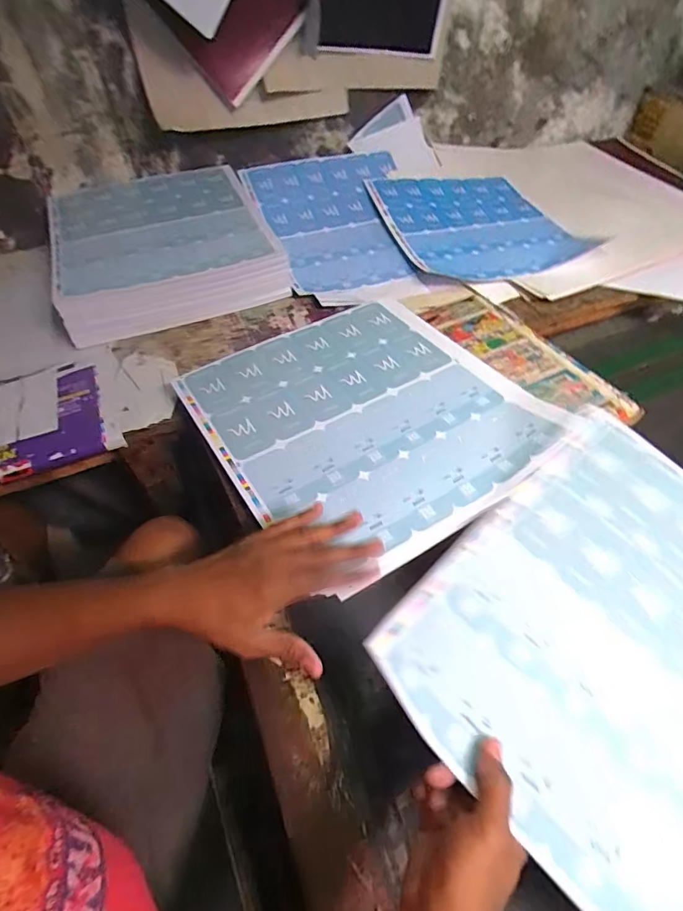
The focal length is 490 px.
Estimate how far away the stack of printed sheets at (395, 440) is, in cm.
61.6
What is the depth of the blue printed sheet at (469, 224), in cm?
97.8
